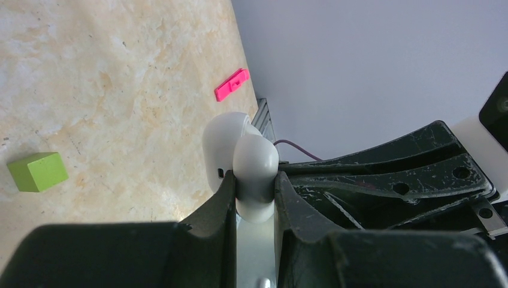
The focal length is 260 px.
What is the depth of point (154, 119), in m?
0.363
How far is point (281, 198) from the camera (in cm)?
10.6
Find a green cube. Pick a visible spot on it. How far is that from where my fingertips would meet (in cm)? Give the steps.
Where the fingertips would meet: pixel (258, 177), depth ≈ 14.9 cm
Green cube: pixel (38, 171), depth ≈ 20.3 cm
Ahead = object depth - fingertip depth = 20.3 - 14.9 = 5.4 cm
Right of the fingertips ≈ -17.5 cm
Down from the fingertips ≈ 0.2 cm
Total distance = √(ahead² + right² + down²) = √(5.4² + (-17.5)² + 0.2²) = 18.3 cm
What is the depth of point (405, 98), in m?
0.699
